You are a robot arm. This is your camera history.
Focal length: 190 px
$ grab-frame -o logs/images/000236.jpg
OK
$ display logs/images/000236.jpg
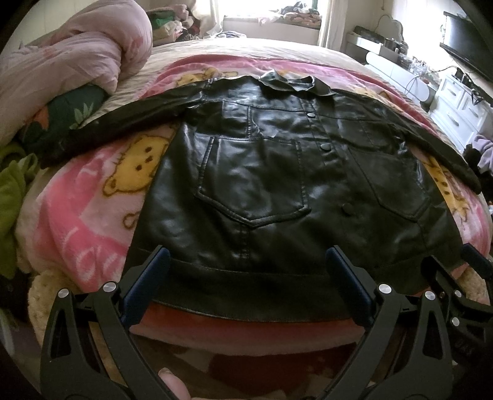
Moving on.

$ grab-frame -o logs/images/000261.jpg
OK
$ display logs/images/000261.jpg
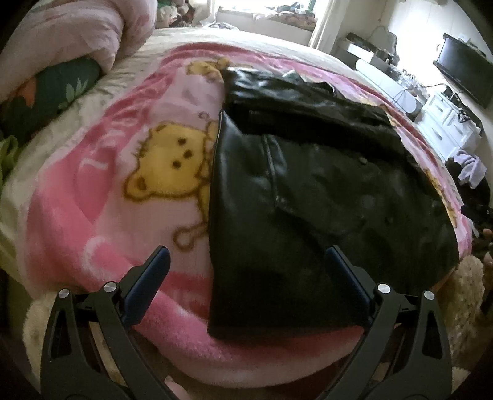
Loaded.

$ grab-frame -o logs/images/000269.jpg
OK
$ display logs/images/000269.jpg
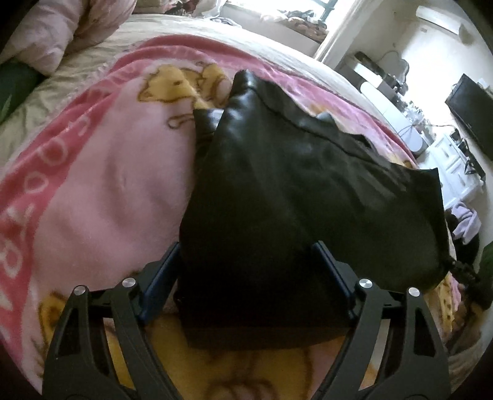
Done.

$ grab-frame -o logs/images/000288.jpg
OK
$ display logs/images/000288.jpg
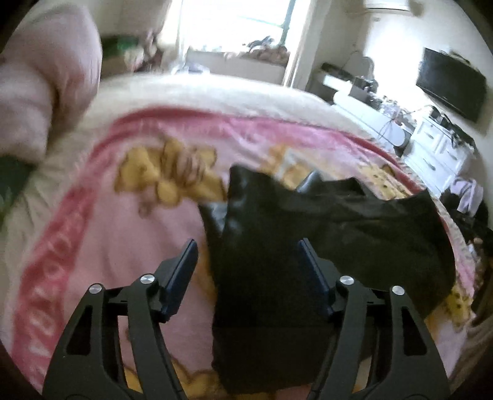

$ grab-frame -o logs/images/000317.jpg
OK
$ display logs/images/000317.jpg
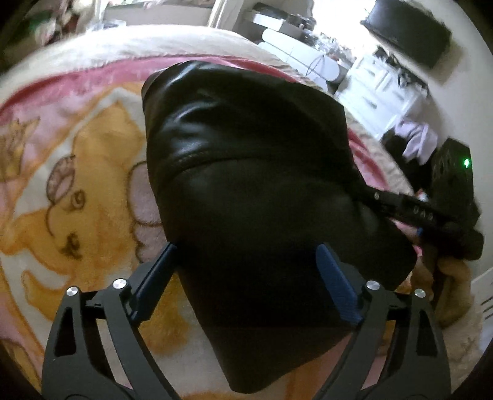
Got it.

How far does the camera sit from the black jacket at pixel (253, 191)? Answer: 124 millimetres
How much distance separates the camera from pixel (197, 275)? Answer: 104 millimetres
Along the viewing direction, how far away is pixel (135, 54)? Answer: 396 millimetres
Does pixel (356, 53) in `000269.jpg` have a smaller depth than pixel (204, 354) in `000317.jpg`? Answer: nope
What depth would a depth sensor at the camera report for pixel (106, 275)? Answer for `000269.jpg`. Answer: 89 millimetres
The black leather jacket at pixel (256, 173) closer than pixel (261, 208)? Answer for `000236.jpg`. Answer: nope
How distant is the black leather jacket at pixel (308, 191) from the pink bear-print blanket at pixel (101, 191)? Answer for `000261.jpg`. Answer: 229 millimetres
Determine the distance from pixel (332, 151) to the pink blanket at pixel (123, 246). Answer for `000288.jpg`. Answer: 538 millimetres
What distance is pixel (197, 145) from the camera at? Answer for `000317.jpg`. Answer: 128 millimetres
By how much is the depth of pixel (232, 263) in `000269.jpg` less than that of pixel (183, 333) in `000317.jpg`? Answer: 31 millimetres
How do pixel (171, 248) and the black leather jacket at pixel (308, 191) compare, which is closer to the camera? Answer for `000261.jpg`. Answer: pixel (171, 248)
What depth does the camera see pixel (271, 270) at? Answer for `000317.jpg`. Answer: 103 millimetres
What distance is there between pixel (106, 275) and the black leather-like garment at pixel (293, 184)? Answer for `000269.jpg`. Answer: 142 millimetres
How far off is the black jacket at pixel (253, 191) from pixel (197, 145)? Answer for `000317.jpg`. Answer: 51 millimetres
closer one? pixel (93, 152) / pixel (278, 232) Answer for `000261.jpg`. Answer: pixel (278, 232)
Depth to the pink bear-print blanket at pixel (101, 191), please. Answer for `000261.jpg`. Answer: 166 millimetres
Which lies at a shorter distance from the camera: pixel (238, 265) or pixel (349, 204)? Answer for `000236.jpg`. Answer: pixel (238, 265)
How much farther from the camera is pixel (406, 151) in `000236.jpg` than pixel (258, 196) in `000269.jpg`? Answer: 165 millimetres
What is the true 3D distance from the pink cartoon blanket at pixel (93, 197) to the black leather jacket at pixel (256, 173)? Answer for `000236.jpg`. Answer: 239 millimetres
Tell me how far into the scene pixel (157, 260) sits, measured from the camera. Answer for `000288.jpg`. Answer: 191 millimetres
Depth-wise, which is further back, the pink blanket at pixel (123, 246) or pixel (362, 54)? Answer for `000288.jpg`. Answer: pixel (362, 54)
